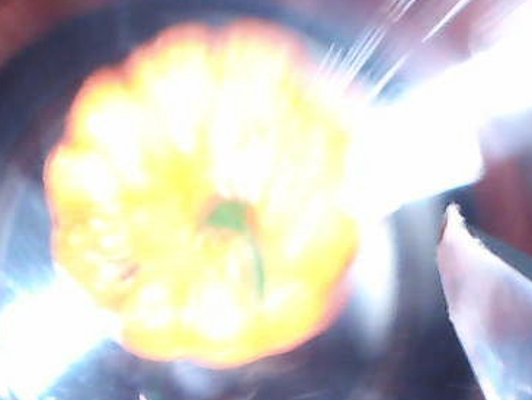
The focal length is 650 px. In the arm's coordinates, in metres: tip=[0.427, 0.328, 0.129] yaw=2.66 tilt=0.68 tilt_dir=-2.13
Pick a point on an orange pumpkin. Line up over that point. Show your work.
Orange pumpkin: at (202, 195)
Where the gripper would land: (206, 239)
Error right in the picture ≈ -0.002 m
Error up in the picture ≈ 0.009 m
Picture right, in the arm's axes = (cos(yaw), sin(yaw)) = (cos(2.66), sin(2.66)) = (-0.886, 0.463)
Picture up, in the arm's axes = (-sin(yaw), cos(yaw)) = (-0.463, -0.886)
Move = error right × picture right + error up × picture up = -0.002 × (-0.886, 0.463) + 0.009 × (-0.463, -0.886) = (-0.002, -0.009) m
New position = tip + move = (0.427, 0.328) + (-0.002, -0.009) = (0.425, 0.319) m
Length of the move = √((-0.002)² + (-0.009)²) = 0.009 m
Lined up before moving (within 0.02 m)? 0.009 < 0.02, so yes
